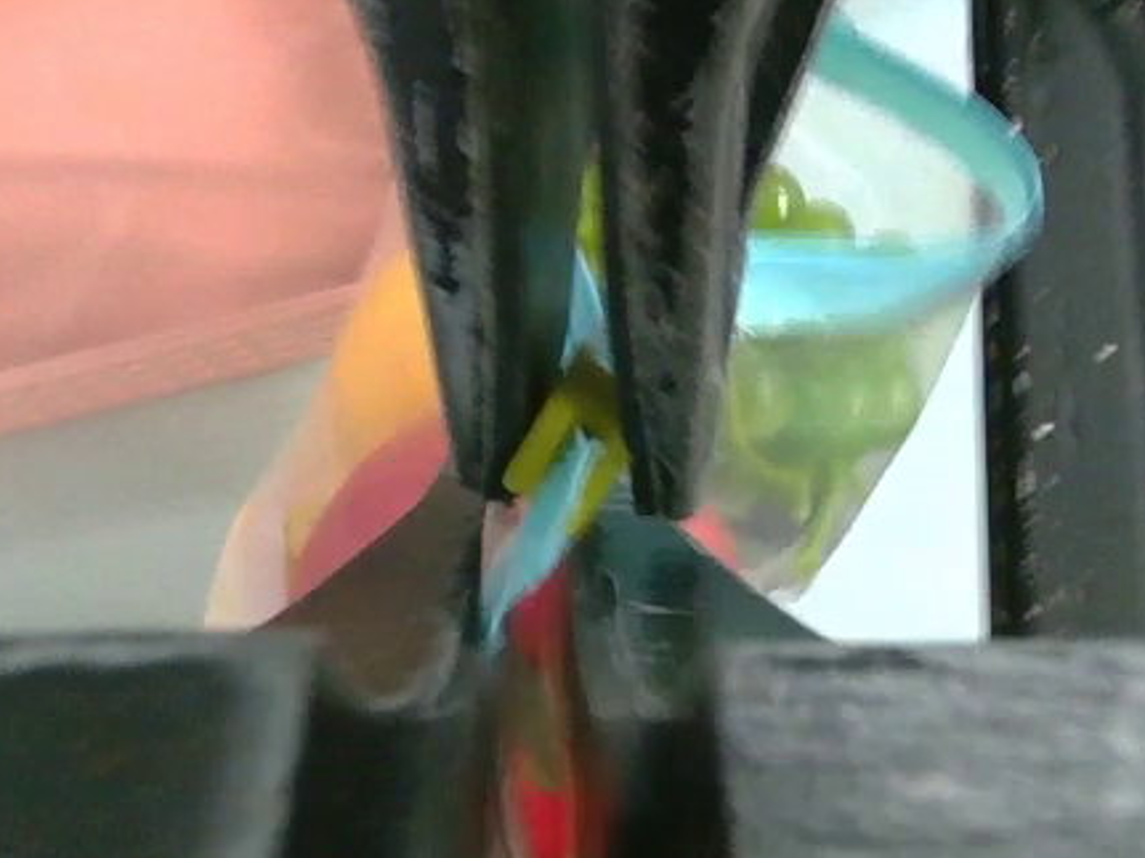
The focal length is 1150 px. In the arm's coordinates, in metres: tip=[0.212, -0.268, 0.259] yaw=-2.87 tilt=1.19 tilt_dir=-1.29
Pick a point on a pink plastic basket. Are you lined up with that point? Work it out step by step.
Pink plastic basket: pixel (1, 152)
Where the gripper would land if lowered straight down: (540, 440)
Error right in the image ~ -0.208 m
Error up in the image ~ 0.155 m
Image right, in the arm's axes = (cos(yaw), sin(yaw)) = (cos(-2.87), sin(-2.87)) = (-0.963, -0.268)
Image up, in the arm's axes = (-sin(yaw), cos(yaw)) = (0.268, -0.963)
Move = error right * image right + error up * image up = -0.208 * (-0.963, -0.268) + 0.155 * (0.268, -0.963) = (0.242, -0.094) m
New position = tip + move = (0.212, -0.268) + (0.242, -0.094) = (0.454, -0.362) m
Distance to move = sqrt(0.242**2 + (-0.094)**2) = 0.260 m
Lined up (within 0.02 m)? 0.260 >= 0.02, so no
